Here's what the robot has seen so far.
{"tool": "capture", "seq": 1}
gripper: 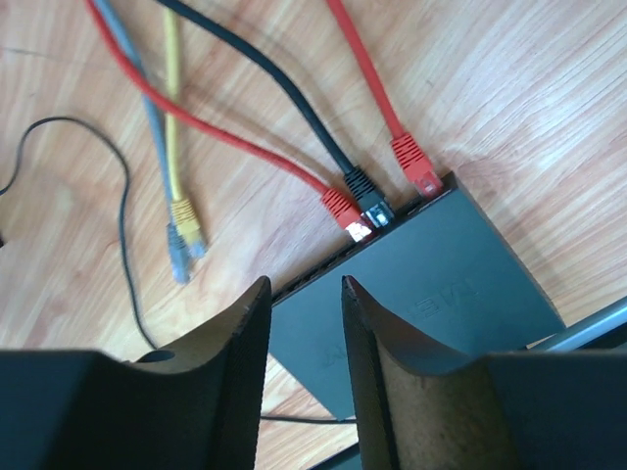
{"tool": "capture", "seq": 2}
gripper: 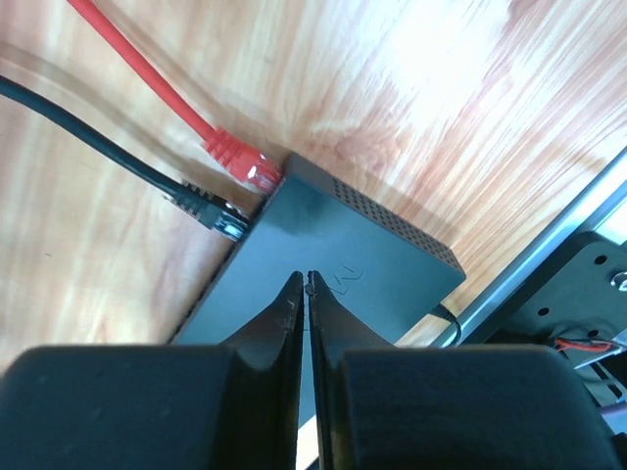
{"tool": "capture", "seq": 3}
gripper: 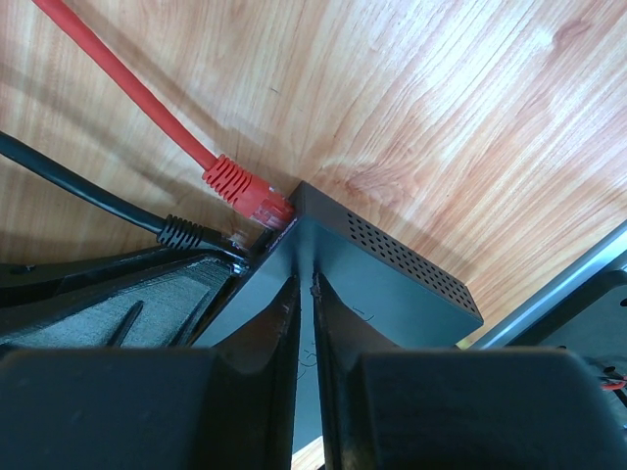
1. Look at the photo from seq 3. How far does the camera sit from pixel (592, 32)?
Its depth is about 122 mm.
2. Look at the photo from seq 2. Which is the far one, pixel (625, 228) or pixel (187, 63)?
The farther one is pixel (625, 228).
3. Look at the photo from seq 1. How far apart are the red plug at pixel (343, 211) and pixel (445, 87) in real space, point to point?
I get 78 mm.
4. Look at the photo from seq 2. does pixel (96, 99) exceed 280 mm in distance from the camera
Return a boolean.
False
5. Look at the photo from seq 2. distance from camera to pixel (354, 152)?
Approximately 172 mm.
